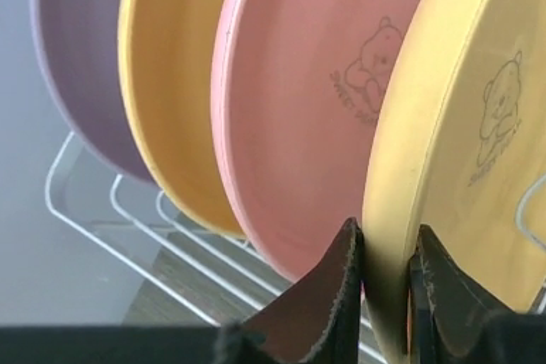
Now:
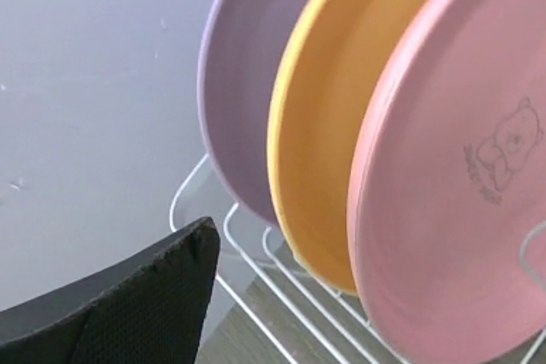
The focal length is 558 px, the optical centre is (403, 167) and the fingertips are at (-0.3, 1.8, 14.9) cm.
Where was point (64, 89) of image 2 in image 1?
out of view
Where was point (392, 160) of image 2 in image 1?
[252, 98]
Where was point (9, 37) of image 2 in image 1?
out of view
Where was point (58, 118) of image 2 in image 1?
out of view
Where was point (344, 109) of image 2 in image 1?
[201, 49]
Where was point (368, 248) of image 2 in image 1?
[247, 189]
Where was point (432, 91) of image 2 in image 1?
[282, 21]
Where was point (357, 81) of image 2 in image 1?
[210, 16]
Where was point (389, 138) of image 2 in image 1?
[244, 74]
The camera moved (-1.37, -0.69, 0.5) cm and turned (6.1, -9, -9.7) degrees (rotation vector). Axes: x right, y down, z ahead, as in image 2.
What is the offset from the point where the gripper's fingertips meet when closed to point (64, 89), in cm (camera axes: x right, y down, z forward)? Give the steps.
Match in image 1: out of view, so can't triangulate
Estimated depth ≈ 29.6 cm
Right of the camera ≈ -18.2 cm
Down from the camera ≈ -4.2 cm
From the fingertips = (right, down, depth) − fingertips = (-18.2, -4.2, 29.6) − (-0.3, 1.8, 14.9) = (-17.9, -6.0, 14.7) cm
Would the fingertips close on that exact spot? no
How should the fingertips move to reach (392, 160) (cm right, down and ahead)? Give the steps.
Match in image 1: (252, 98)
Lens distortion: small
Corrected for the turn = (252, 98) rotated by (-6.1, 9, 9.7) degrees = (352, 142)
Parallax in x = 352 − 392 = -40 px
Pixels from centre = 352 − 403 = -51 px
Depth = (focal length × move right − pixels from centre × move ahead) / parallax = (558 × (-1.37) − (-51) × 0.5) / (-40) = (-764.46 − (-25.5)) / (-40) = -738.96 / (-40) = 18.5 cm
Right of the camera = (x − centre x) × depth / focal length = (392 − 403) × 18.5 / 558 = -0.4 cm
Down from the camera = (y − centre y) × depth / focal length = (160 − 167) × 18.5 / 558 = -0.2 cm
From the fingertips = (right, down, depth) − fingertips = (-0.4, -0.2, 18.5) − (-0.3, 1.8, 14.9) = (-0.1, -2.0, 3.6) cm
Would the fingertips close on that exact spot? no
